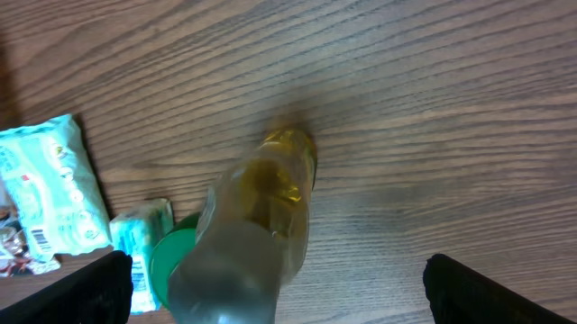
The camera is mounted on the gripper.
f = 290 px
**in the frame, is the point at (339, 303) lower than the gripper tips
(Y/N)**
Y

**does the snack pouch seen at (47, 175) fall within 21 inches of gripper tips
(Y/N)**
Y

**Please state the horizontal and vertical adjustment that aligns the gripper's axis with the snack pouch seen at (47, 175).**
left: 7.7 inches; down: 1.5 inches

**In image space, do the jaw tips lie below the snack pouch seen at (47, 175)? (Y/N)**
Y

